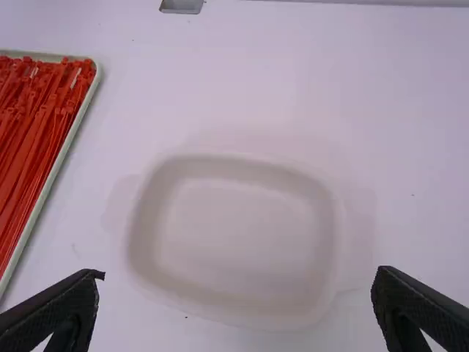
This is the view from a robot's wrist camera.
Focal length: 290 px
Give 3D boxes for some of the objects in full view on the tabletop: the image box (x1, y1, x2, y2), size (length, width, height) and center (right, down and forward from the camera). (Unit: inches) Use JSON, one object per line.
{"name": "white plastic tray", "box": [128, 142, 344, 331], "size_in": [7.2, 6.0, 1.6], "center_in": [0.0, 1.9, 10.6]}

